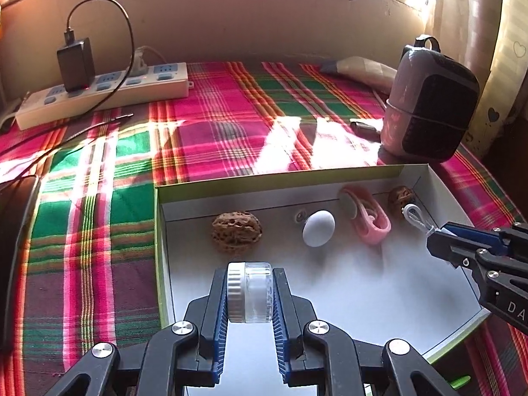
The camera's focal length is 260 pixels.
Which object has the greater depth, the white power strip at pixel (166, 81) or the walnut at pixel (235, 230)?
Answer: white power strip
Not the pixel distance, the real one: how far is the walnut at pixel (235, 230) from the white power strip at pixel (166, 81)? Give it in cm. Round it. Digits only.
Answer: 24
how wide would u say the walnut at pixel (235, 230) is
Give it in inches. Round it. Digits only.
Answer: 1
